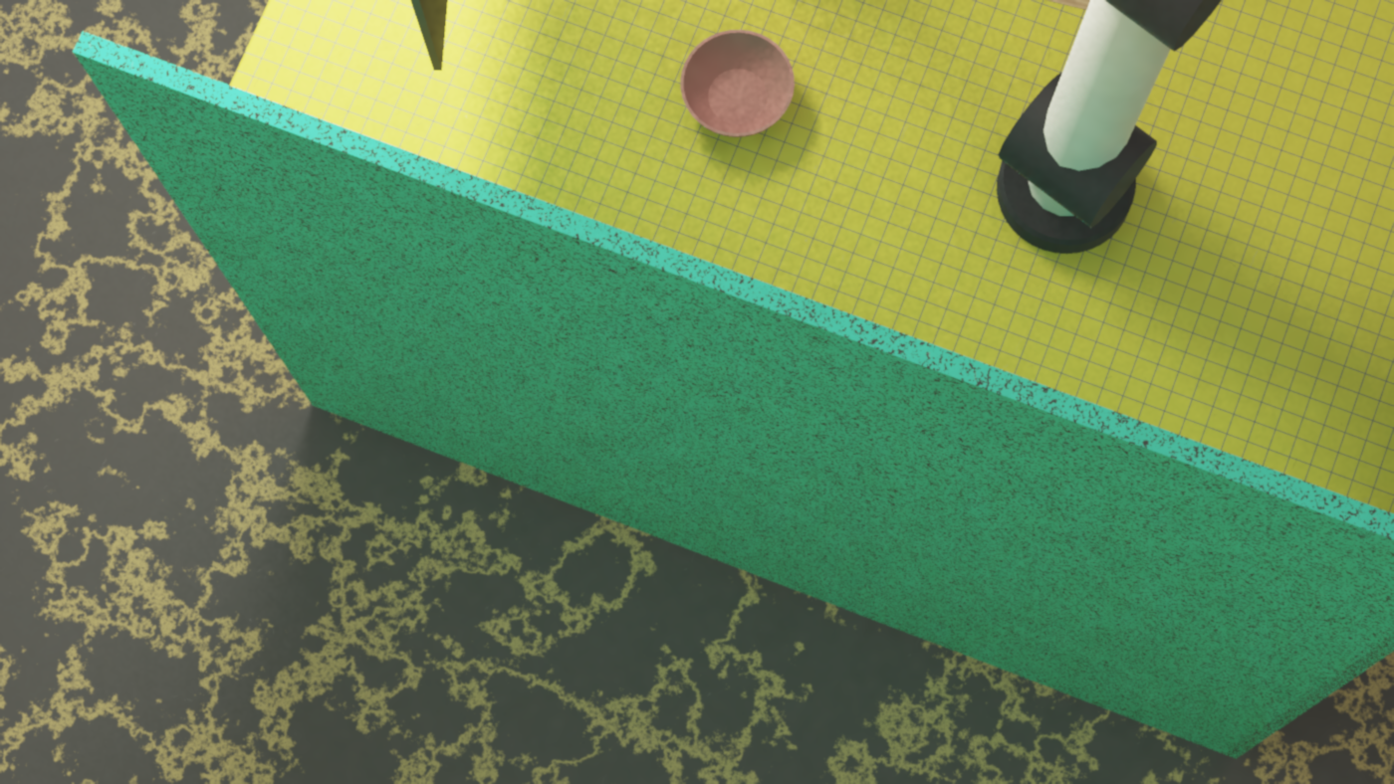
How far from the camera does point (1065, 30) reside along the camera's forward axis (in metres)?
2.545

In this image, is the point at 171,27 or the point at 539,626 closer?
the point at 539,626

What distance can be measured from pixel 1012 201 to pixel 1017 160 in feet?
0.298

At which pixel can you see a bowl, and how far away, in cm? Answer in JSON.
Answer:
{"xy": [737, 83], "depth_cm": 253.6}

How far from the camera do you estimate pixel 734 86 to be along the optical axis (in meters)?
2.535

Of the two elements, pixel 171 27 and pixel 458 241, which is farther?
pixel 171 27

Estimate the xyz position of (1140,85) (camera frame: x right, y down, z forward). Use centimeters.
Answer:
(37.6, -26.0, 218.8)

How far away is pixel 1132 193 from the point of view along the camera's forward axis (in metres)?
2.465

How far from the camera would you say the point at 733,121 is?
2525mm

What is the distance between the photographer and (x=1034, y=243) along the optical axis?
8.126 ft

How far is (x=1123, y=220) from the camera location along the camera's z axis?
2471 millimetres

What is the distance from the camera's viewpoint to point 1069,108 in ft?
7.421

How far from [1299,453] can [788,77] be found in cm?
60.5

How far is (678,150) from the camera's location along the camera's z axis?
99.36 inches

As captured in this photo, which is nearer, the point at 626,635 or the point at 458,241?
the point at 458,241

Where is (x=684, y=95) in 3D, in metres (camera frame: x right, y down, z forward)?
(-0.012, -0.287, 2.495)

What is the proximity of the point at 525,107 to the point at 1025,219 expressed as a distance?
0.501 meters

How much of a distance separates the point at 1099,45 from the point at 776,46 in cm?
44.7
